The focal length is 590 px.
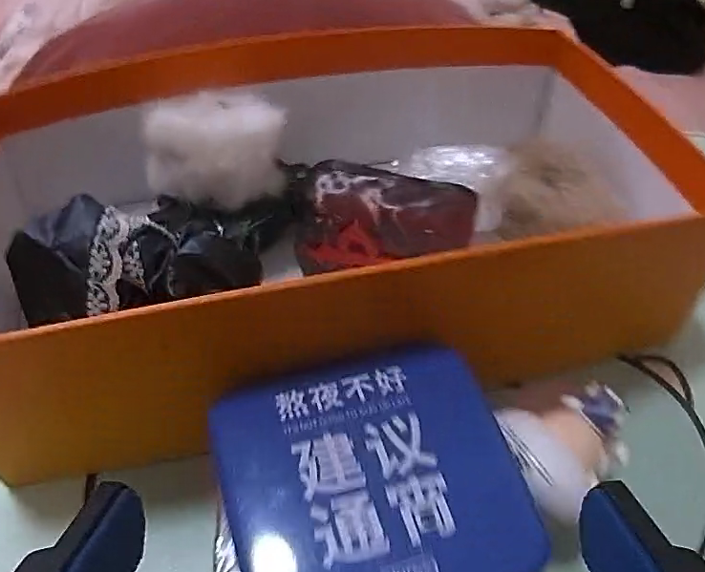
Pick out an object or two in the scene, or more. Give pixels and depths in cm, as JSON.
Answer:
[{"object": "blue square tin", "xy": [375, 499], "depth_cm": 11.5}, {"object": "orange box", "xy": [361, 328], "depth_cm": 13.4}]

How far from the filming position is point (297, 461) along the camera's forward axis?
120mm

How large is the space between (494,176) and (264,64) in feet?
0.32

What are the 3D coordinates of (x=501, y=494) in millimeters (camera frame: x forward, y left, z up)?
(116, -31, -43)

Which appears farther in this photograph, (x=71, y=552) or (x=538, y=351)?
(x=538, y=351)

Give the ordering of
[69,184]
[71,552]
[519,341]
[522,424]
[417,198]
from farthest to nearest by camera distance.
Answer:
1. [69,184]
2. [417,198]
3. [519,341]
4. [522,424]
5. [71,552]

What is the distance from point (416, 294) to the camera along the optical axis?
0.428 ft

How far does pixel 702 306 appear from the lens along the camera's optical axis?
21.4cm

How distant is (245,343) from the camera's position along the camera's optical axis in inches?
4.99

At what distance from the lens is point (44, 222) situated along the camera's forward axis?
15.8 cm

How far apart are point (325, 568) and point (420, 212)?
11.3cm

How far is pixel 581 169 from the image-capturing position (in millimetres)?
215

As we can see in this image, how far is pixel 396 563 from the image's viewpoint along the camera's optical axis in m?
0.10

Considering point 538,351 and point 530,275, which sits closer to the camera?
point 530,275

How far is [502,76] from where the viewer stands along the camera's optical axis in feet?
0.79

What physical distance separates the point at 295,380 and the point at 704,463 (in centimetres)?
13.7

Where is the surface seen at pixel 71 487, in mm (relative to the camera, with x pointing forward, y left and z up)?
(154, 84, -58)

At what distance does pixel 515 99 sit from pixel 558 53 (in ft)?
0.10
